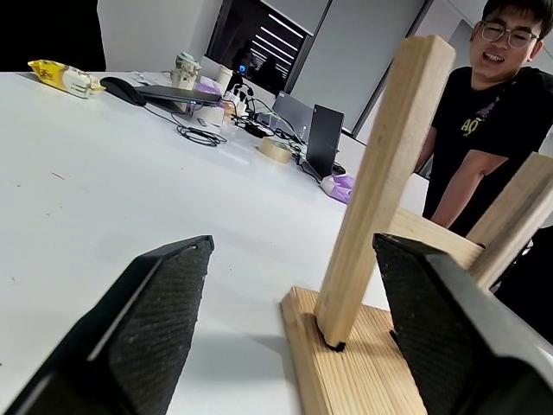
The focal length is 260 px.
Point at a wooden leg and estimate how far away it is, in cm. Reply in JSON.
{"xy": [423, 60], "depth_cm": 15.0}
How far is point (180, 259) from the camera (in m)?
0.074
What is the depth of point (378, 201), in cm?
17.0
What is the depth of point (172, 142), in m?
0.531
